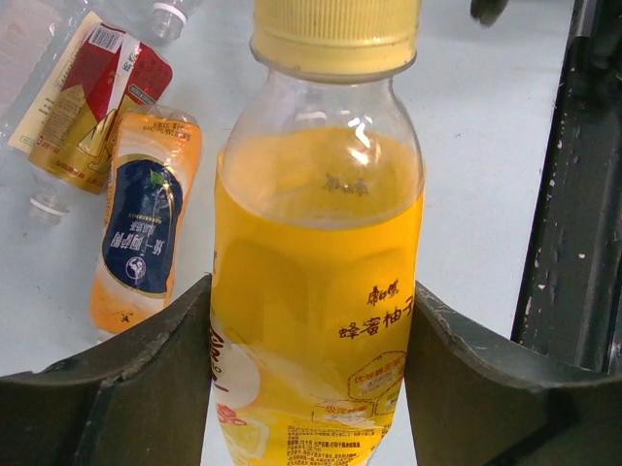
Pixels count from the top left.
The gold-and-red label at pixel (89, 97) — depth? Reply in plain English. About 13.8 inches from the camera.
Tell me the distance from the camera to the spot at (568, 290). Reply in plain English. 12.2 inches from the camera.
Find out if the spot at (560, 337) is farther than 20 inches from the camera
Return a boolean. False
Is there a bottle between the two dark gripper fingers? Yes, there is.
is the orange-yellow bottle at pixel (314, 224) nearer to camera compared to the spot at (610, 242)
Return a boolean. True
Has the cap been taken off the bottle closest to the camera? No, it's still on.
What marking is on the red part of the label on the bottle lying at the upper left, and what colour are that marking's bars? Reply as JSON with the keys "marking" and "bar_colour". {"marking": "barcode", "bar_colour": "black"}
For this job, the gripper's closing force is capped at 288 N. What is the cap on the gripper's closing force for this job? 288 N
